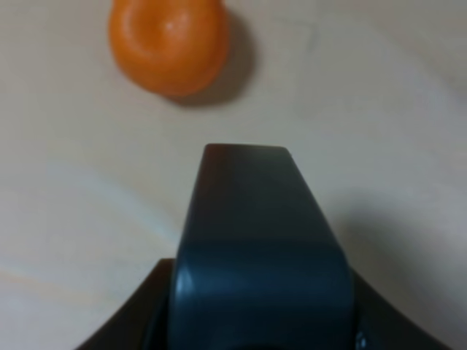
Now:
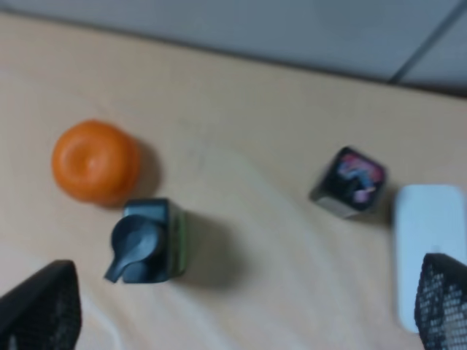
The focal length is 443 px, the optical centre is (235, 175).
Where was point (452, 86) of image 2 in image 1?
out of view
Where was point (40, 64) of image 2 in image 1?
out of view
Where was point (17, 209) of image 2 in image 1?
[59, 105]
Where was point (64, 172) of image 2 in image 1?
[128, 40]
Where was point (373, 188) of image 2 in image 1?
out of view
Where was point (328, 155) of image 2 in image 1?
out of view
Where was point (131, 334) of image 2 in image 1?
hidden
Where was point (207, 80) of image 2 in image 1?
out of view
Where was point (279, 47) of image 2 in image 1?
out of view
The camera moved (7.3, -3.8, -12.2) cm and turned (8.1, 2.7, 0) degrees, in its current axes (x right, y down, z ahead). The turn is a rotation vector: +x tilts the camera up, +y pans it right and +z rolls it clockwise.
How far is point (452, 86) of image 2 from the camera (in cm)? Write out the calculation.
Same point in image 1: out of view, so can't triangulate
Estimated depth ~ 43.6 cm
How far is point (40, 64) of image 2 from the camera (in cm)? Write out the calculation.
Same point in image 1: out of view, so can't triangulate
Estimated depth ~ 45.2 cm
